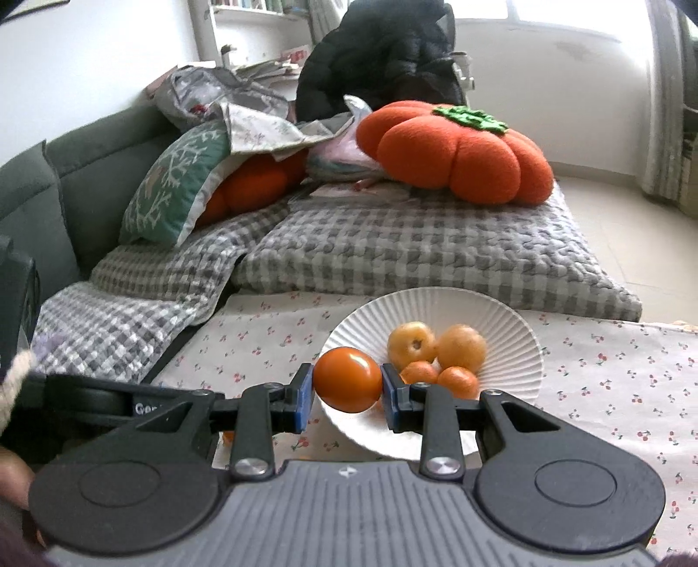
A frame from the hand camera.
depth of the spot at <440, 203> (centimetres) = 51.1
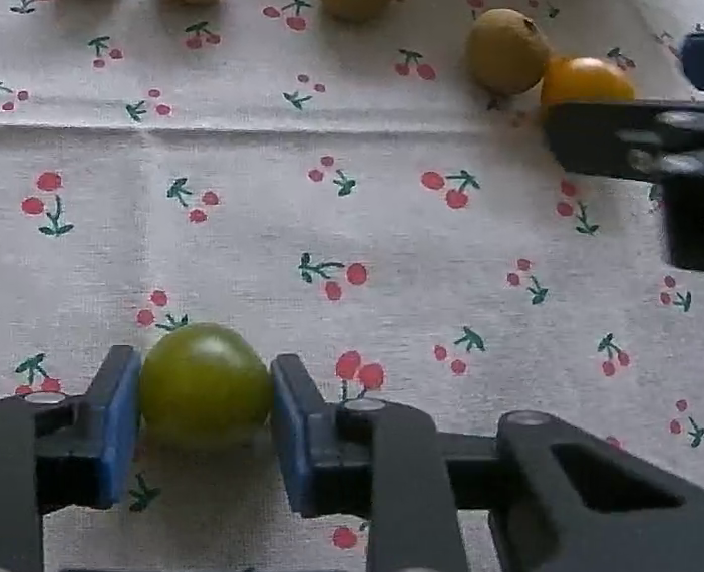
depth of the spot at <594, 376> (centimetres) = 20.1
